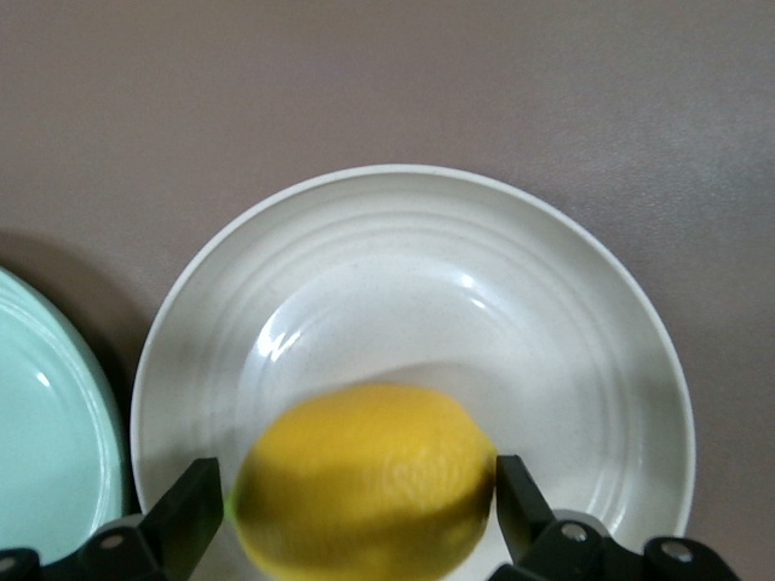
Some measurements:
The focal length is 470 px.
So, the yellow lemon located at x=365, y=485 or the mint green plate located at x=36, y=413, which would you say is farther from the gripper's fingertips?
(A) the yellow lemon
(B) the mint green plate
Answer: (B) the mint green plate
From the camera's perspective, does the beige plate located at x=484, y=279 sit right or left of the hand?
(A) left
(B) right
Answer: (B) right
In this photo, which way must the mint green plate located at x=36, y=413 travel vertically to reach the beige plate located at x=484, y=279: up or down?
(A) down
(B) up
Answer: (B) up
